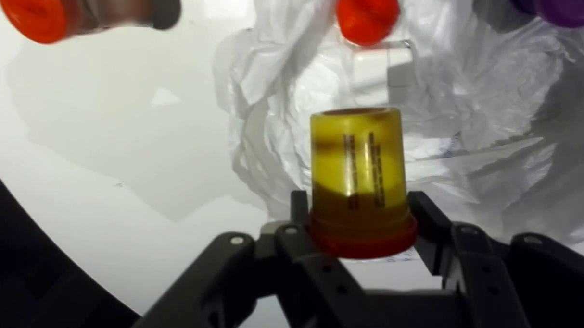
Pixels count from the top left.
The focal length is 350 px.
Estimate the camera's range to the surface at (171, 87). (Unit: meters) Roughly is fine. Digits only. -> 0.34
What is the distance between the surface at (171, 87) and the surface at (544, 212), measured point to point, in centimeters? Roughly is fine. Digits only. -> 36
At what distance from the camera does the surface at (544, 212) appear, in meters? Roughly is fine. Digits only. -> 0.31
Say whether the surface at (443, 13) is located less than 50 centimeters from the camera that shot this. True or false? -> True.
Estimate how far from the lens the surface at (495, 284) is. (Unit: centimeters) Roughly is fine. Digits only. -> 9
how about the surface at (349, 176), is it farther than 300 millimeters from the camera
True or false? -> False.
